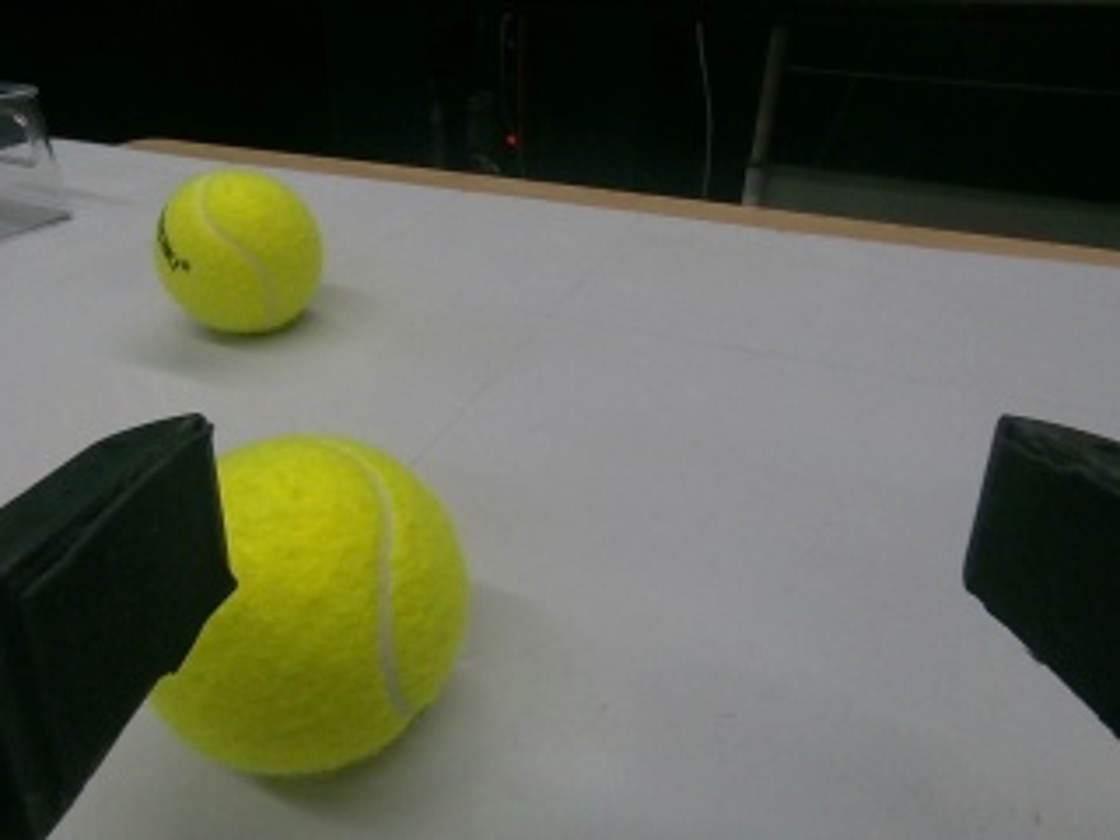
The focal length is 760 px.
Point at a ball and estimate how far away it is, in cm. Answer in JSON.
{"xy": [316, 666], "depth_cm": 13.0}
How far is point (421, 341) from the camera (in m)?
0.32
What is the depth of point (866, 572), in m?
0.21
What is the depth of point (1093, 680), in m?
0.07
